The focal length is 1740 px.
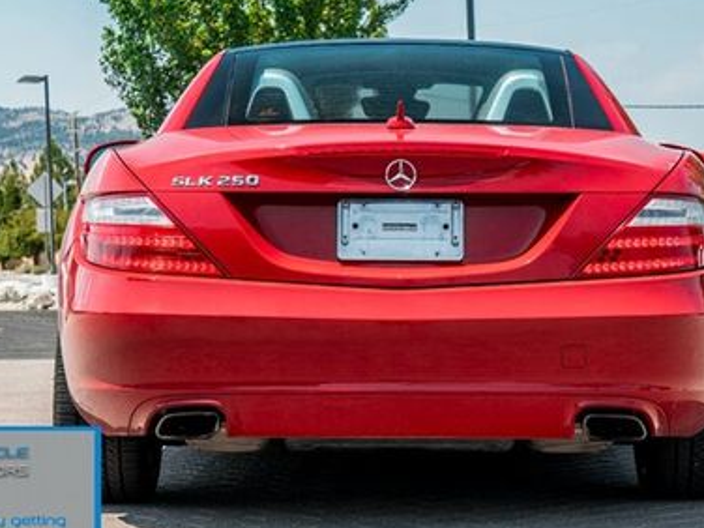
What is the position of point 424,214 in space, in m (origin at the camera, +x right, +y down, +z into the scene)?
(0.19, -0.13, 4.60)

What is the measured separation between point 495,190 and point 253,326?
0.73m

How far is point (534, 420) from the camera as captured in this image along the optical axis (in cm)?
458

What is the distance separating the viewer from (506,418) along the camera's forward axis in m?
4.57

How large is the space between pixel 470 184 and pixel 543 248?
0.26m

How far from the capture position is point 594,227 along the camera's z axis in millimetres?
4610

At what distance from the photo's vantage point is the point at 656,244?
4.67 m

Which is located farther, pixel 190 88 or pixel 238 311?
pixel 190 88

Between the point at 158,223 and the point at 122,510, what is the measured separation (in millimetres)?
1156

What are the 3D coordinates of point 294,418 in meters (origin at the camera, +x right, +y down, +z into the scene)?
(-0.15, 0.41, 4.60)

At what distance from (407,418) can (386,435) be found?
81 millimetres

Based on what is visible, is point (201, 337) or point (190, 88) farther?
point (190, 88)

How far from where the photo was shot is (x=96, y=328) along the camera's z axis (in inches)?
185

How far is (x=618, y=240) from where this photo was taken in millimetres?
4631

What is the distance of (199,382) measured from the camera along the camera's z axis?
15.1ft

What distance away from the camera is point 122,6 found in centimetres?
5116

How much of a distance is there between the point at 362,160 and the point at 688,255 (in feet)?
3.04

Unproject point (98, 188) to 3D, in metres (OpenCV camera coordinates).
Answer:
(-0.70, -0.21, 4.83)

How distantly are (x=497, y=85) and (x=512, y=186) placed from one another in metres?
1.03

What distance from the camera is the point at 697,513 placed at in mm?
5265

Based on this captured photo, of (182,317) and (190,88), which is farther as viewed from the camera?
(190,88)
